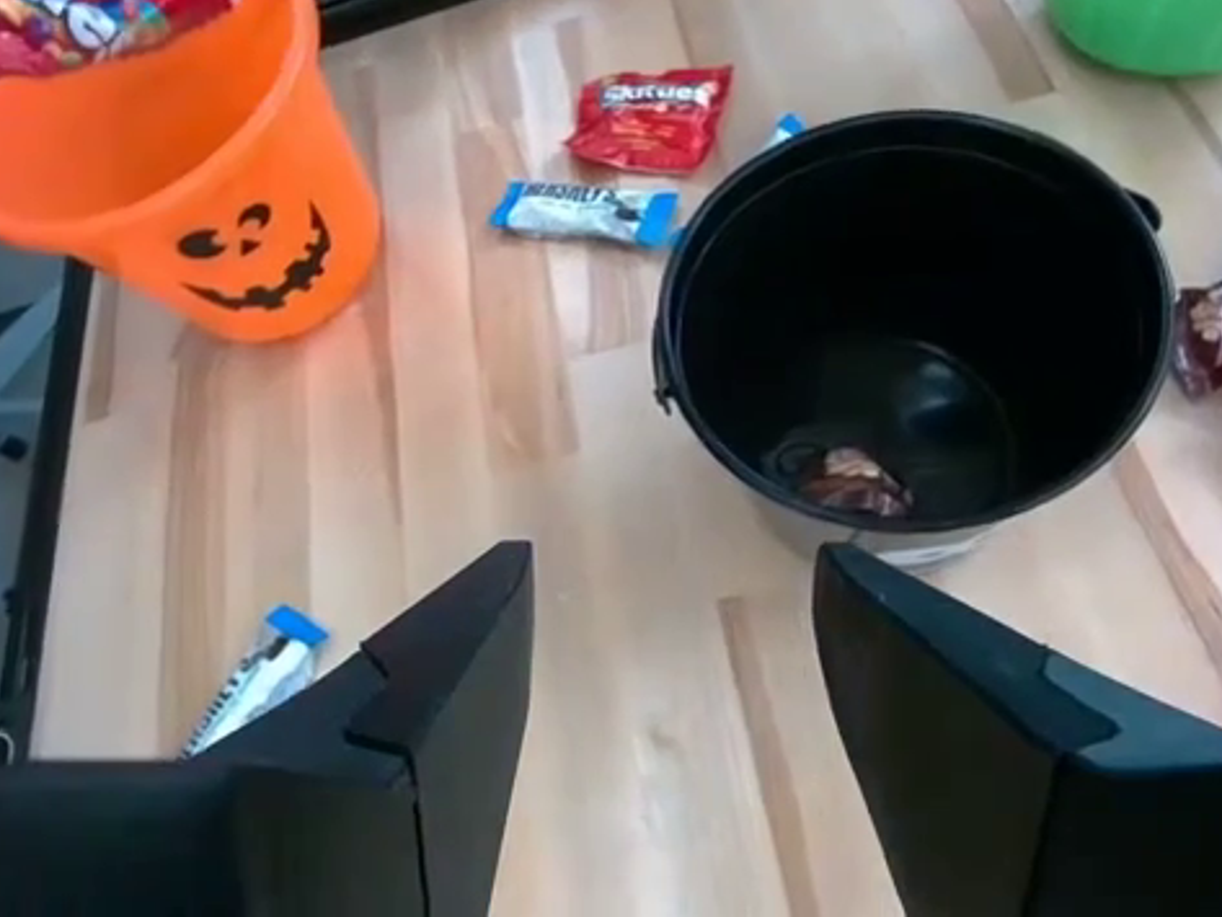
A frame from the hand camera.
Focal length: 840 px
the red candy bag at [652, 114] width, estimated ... 0.076 m
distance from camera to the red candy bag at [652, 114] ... 0.443 m
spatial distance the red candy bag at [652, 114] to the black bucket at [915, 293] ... 0.183 m
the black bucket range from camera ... 0.343 m
